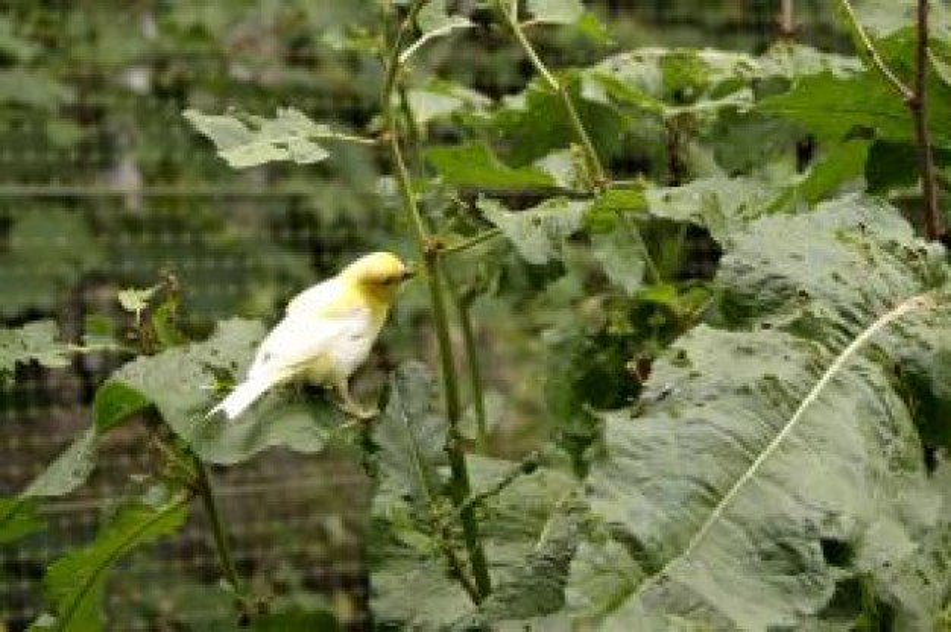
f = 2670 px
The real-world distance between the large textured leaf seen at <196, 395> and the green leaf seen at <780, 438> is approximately 0.35m.
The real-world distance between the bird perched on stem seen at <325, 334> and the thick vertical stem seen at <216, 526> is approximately 0.17m.
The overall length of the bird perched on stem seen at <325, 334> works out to 0.12m.
